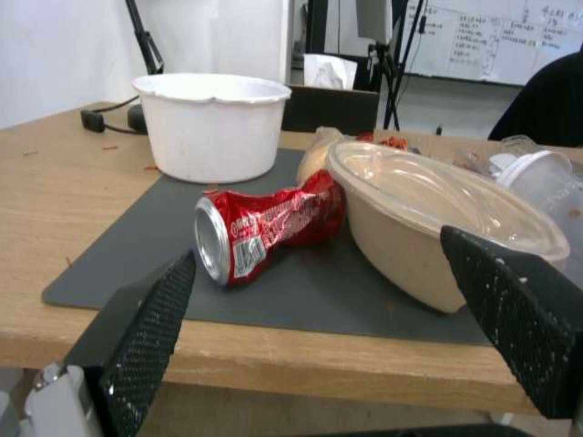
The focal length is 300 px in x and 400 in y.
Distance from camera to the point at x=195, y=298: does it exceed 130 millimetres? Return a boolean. True
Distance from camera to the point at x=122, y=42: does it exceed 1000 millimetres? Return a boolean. False
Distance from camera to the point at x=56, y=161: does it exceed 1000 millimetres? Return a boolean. False
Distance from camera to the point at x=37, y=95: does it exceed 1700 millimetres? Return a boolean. False
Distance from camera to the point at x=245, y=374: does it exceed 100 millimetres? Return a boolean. True
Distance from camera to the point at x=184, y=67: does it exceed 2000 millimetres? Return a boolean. False
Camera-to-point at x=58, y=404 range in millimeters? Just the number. 64
